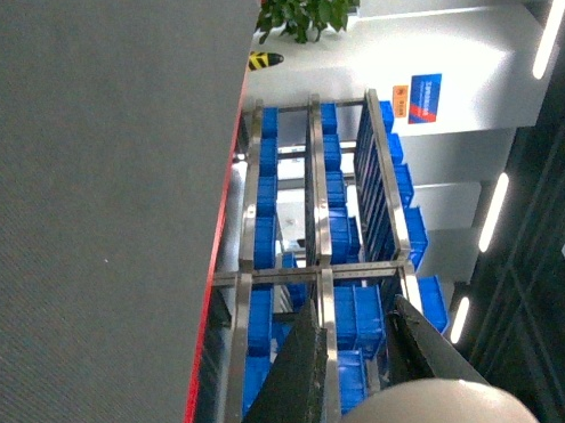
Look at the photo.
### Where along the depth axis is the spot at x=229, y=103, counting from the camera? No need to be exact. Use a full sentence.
Seen from the camera, the spot at x=229, y=103 lies at a depth of 804 millimetres.

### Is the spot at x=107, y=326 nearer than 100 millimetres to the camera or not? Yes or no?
no

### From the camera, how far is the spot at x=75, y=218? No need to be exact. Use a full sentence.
Along the camera's viewing axis, the spot at x=75, y=218 is 303 millimetres out.

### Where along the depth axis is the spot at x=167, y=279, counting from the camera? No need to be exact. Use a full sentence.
The distance from the camera to the spot at x=167, y=279 is 461 millimetres.

